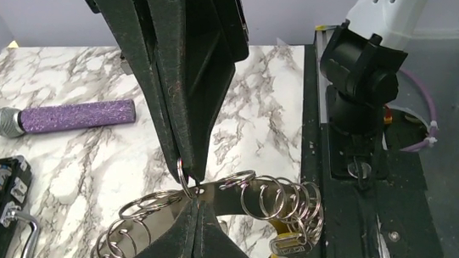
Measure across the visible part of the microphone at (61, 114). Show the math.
Actual size: about 4.0 cm
Edges: (61, 105), (63, 130)
Size in the image = sqrt((63 - 61)^2 + (130 - 105)^2) = 25 px
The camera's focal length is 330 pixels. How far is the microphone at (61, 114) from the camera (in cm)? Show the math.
Distance = focal length * actual size / size in the image = 330 * 4.0 / 25 = 52.8 cm
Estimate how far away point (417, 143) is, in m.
0.466
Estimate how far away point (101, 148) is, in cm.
52.6
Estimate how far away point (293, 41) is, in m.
0.722
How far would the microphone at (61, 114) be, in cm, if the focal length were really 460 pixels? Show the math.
Distance = focal length * actual size / size in the image = 460 * 4.0 / 25 = 73.6 cm
